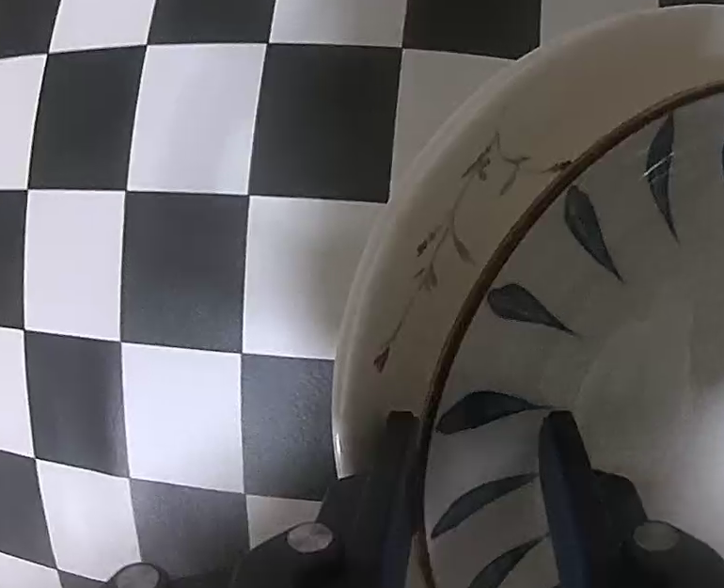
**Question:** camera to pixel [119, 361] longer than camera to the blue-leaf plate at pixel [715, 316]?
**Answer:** Yes.

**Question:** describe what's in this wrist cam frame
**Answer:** A plate or shallow bowl with dark blue leaf-shaped marks and a brown rim line is on the right, and a larger cream dish with a faint floral sprig shows around it. Both are over a black-and-white checkered surface. Two dark gripper fingers come in from the bottom edge.

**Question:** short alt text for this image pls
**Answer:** Gripper over stacked dishes on a checkered surface

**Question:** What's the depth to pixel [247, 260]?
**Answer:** 0.186 m.

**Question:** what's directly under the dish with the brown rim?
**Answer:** a larger cream dish with a floral sprig

